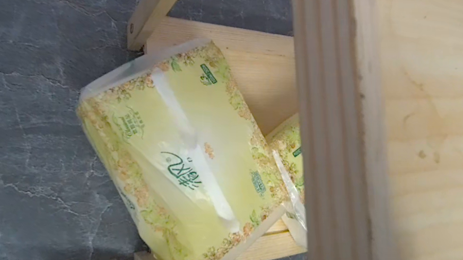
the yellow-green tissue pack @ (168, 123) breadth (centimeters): 9.7
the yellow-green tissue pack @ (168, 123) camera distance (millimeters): 221
